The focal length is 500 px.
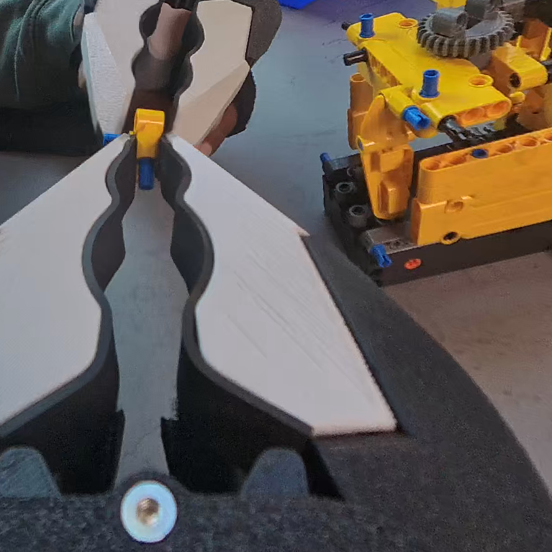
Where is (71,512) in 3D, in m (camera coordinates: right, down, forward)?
(-0.022, 0.024, 0.053)

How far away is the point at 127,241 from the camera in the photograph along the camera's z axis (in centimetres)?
27.7

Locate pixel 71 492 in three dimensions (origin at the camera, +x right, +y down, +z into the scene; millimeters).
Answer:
(-81, 80, 196)

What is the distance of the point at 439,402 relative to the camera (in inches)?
3.06

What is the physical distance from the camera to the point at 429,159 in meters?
0.19

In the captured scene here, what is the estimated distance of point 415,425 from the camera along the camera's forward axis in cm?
7.4

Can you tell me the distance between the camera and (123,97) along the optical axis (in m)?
0.15

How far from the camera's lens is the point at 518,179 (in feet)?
0.65

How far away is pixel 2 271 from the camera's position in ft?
0.26

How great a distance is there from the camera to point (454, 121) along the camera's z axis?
0.548 feet

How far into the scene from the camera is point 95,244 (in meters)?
0.09
